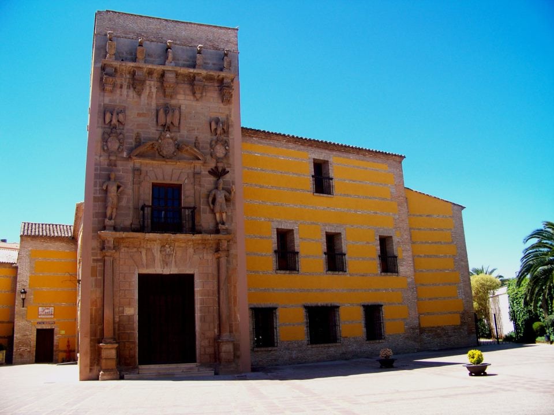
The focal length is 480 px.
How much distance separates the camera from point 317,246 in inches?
778

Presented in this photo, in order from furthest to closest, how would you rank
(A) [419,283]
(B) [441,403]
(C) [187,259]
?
(A) [419,283], (C) [187,259], (B) [441,403]

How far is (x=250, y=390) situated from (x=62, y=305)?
690 inches

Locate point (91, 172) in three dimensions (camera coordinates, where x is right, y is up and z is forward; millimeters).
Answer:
(-5786, 1089, 14852)

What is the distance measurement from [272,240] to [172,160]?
5313 mm

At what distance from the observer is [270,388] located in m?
11.6

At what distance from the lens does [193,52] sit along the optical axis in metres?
17.0

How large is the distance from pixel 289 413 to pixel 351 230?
13004mm

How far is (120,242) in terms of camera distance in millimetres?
14508

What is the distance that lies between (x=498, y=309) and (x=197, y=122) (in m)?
25.8

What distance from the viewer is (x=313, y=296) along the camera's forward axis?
19094 mm

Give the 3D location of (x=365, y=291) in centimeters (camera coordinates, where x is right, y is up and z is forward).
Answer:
(380, -360, 2044)

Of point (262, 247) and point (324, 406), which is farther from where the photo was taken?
point (262, 247)

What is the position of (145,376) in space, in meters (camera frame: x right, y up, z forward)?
(-3.74, -4.83, 13.58)

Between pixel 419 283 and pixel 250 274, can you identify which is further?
pixel 419 283

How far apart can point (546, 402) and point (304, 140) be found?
544 inches

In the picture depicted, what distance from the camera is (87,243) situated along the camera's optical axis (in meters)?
14.3

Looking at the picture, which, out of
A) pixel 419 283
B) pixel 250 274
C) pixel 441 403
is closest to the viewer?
pixel 441 403

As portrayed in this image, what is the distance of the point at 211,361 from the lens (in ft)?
47.8

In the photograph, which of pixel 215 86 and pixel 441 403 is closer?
pixel 441 403

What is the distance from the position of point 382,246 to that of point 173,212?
10.6 m

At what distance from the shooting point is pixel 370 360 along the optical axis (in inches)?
728

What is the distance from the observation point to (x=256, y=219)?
733 inches
